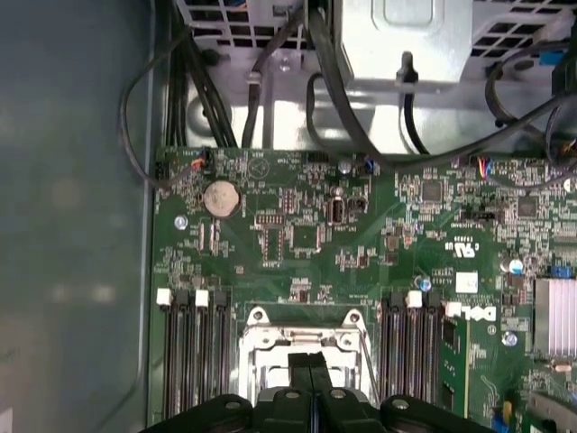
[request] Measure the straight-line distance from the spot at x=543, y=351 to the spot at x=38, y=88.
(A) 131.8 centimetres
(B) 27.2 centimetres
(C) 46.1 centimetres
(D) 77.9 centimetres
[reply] (B)
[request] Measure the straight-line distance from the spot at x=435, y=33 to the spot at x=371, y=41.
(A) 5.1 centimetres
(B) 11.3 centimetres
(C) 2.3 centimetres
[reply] (C)
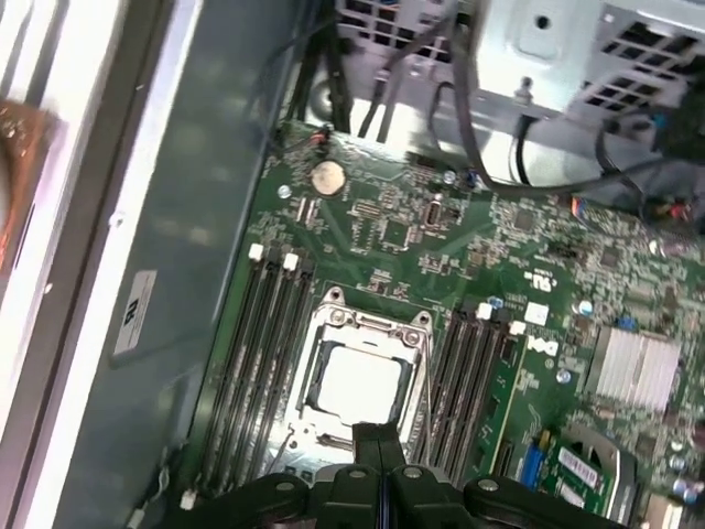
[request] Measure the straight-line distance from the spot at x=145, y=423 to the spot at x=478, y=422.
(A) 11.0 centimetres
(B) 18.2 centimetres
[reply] (B)
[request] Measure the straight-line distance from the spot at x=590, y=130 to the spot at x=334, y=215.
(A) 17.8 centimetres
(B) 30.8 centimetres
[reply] (A)
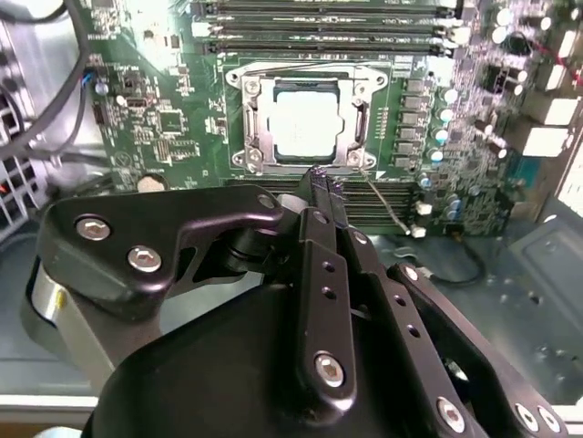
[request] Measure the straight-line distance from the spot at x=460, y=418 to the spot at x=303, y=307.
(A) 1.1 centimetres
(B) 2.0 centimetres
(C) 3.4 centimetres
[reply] (C)
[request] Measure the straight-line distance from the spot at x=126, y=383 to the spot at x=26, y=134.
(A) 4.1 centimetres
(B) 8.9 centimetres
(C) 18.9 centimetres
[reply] (C)
